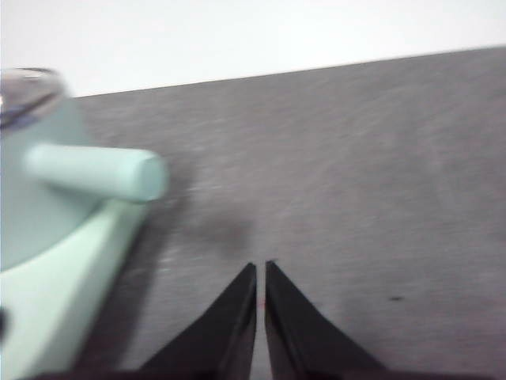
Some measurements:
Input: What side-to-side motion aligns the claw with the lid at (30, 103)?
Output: left: 14.1 cm
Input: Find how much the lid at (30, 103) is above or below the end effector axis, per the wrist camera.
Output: up: 4.2 cm
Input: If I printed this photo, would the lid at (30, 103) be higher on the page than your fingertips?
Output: yes
